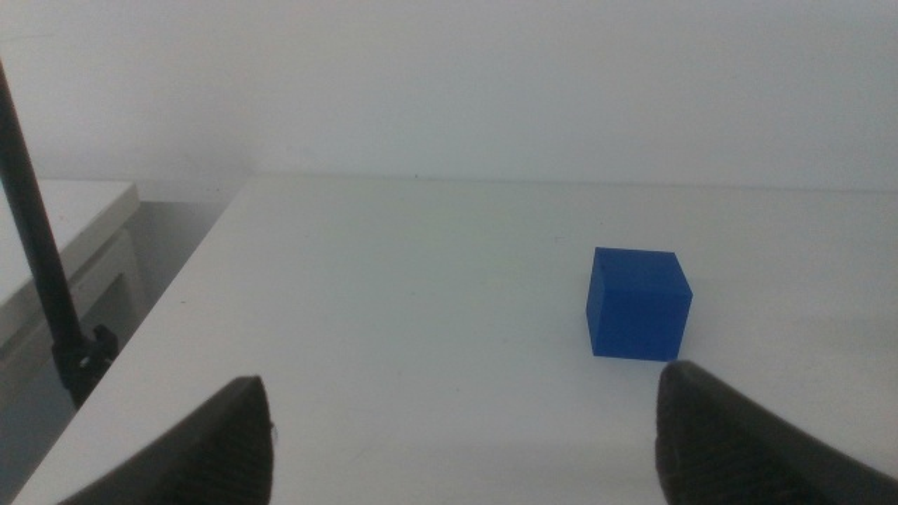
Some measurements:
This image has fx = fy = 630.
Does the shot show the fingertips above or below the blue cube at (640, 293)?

below

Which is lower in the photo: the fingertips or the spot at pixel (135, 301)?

the fingertips

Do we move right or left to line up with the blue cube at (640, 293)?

right

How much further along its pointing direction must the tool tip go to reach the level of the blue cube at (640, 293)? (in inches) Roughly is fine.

9 in

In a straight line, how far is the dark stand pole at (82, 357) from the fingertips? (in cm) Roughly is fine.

39 cm

